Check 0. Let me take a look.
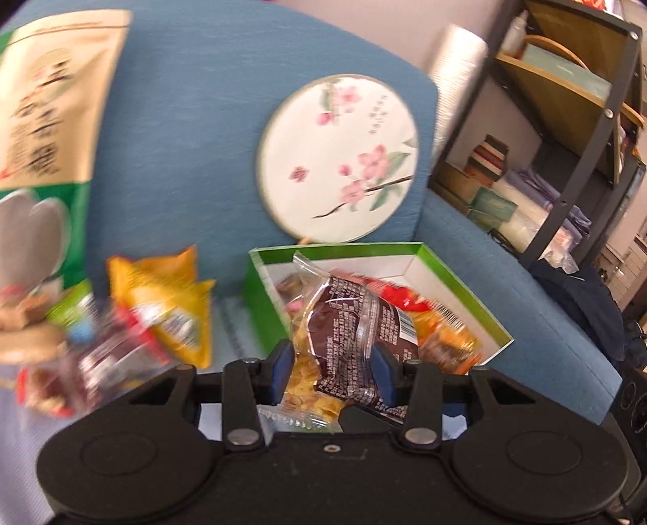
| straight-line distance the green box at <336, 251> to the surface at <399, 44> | 34.6 cm. |
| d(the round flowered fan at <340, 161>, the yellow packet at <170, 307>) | 22.1 cm. |
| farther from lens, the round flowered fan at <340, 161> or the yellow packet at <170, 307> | The round flowered fan. |
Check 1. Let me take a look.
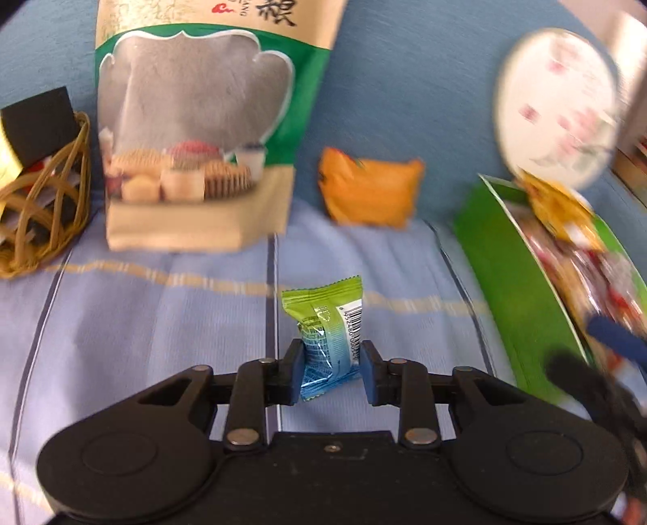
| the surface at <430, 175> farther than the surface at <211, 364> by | 11.5 cm. |
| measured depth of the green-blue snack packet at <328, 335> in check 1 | 13.0 cm. |
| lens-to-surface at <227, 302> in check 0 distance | 32.2 cm. |
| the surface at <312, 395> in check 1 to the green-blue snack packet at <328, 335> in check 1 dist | 3.9 cm. |
